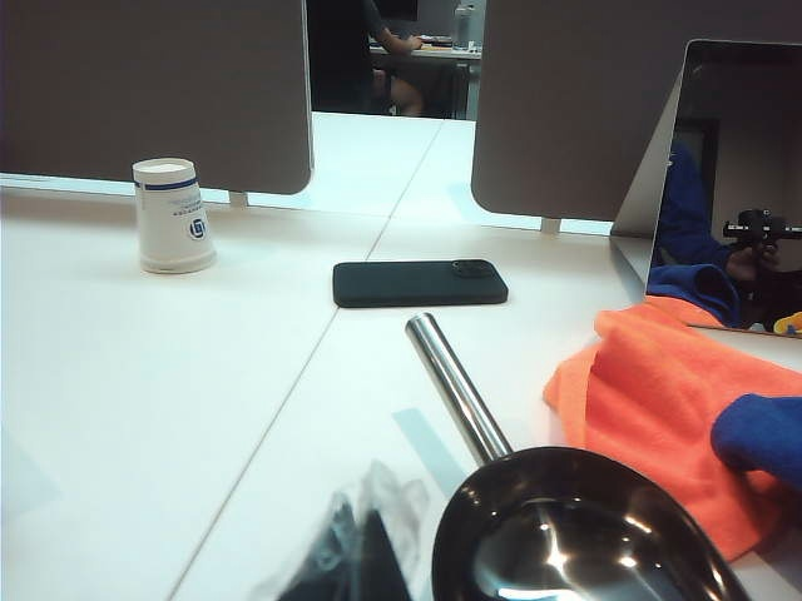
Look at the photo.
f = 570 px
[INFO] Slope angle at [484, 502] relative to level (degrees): 47°
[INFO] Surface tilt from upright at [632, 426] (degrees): 73°
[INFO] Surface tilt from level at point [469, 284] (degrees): 2°
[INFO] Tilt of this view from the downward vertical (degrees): 63°
